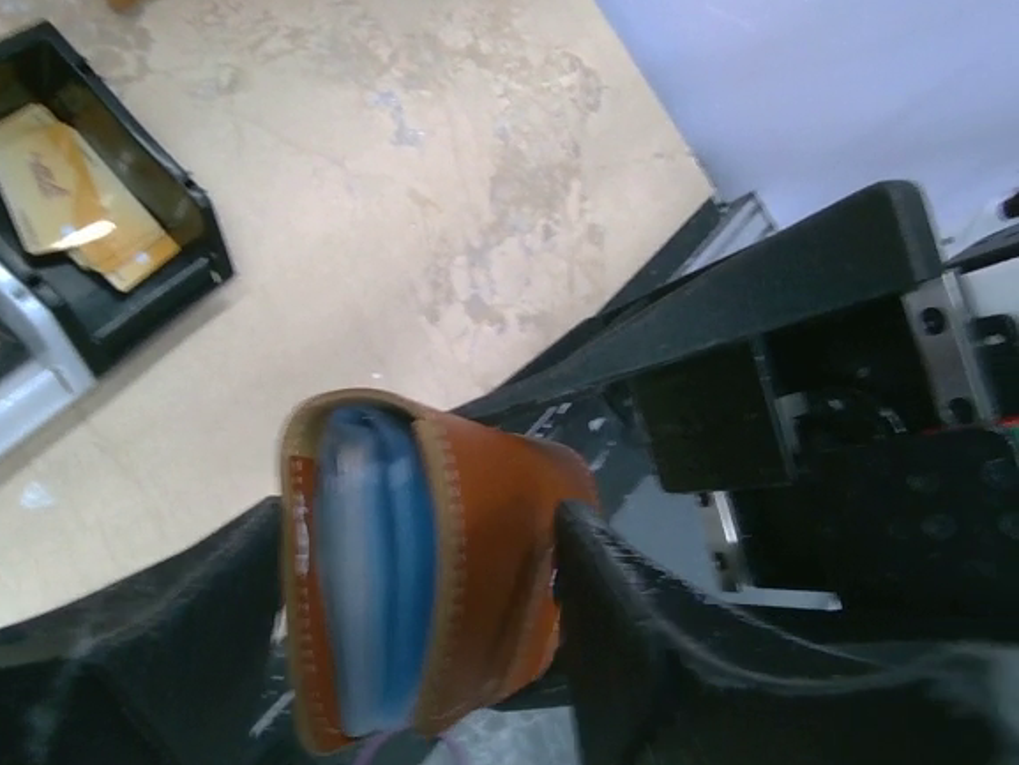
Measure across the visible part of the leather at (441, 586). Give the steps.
Physical span ≈ 5.9 cm
Endpoints: (438, 412), (444, 728)
Span in pixels = √((444 - 438)² + (728 - 412)²) = 316 px
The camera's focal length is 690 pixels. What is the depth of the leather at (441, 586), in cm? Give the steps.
Depth = focal length · physical span / span in pixels = 690 · 5.9 / 316 = 12.9 cm
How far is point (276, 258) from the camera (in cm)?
54.0
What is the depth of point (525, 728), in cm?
56.9
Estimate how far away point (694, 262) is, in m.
0.791
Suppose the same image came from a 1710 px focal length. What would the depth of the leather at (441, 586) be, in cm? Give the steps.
Depth = focal length · physical span / span in pixels = 1710 · 5.9 / 316 = 31.9 cm
